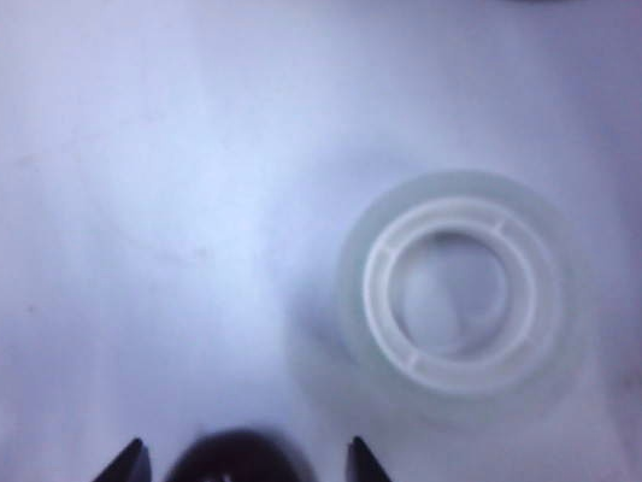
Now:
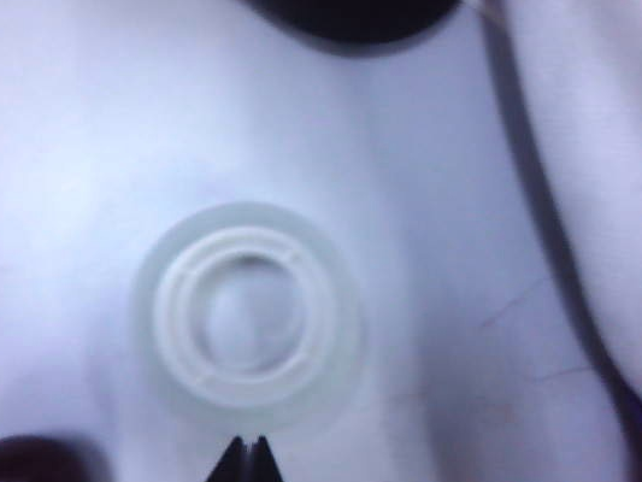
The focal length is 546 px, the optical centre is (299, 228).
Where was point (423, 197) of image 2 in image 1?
[639, 149]
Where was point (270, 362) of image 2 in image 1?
[476, 344]
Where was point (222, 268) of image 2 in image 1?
[416, 245]
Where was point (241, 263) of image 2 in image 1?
[435, 238]
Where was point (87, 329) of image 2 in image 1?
[280, 316]
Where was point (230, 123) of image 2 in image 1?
[407, 88]
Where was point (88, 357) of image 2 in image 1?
[284, 344]
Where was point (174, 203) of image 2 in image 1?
[354, 180]
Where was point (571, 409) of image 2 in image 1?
out of view
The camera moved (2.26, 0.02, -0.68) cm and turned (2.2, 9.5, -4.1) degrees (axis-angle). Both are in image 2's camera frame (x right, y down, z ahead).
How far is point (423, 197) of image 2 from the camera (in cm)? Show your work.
In image 1: (639, 149)
Lens distortion: small
Without the rotation = (639, 149) rotated by (-2.2, -9.5, 4.1) degrees = (527, 195)
Disparity in x = 527 - 423 = 104 px
Pixels from centre = 527 - 299 = 228 px
Depth = (focal length · move right - pixels from centre · move ahead) / disparity = (546 · 2.26 - 228 · (-0.68)) / 104 = (1233.96 - (-155.04)) / 104 = 1389 / 104 = 13.4 cm
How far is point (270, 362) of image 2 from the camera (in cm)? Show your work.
In image 1: (476, 344)
Lens distortion: small
Without the rotation = (476, 344) rotated by (-2.2, -9.5, 4.1) degrees = (372, 370)
Disparity in x = 372 - 270 = 102 px
Pixels from centre = 372 - 299 = 73 px
Depth = (focal length · move right - pixels from centre · move ahead) / disparity = (546 · 2.26 - 73 · (-0.68)) / 102 = (1233.96 - (-49.64)) / 102 = 1283.6 / 102 = 12.6 cm
